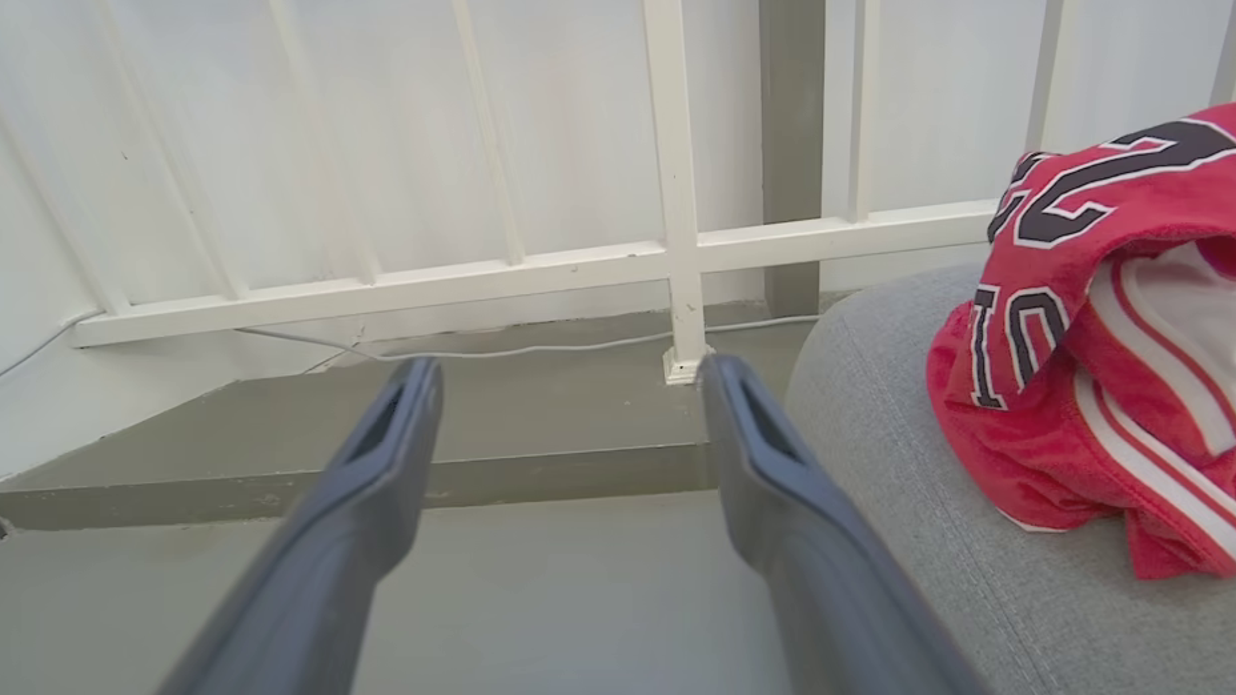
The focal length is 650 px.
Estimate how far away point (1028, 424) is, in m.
0.273
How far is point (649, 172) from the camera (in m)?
1.001
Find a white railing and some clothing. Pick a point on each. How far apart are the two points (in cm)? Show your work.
White railing: pixel (899, 229), depth ≈ 74.3 cm
Clothing: pixel (1166, 356), depth ≈ 22.5 cm
Gap in the image plane ≈ 21.8 cm
Depth gap = 74.3 - 22.5 = 51.8 cm
Straight-line distance = √(gap in the image plane² + depth gap²) = √(21.8² + 51.8²) = 56.2 cm
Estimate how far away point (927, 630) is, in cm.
6.3
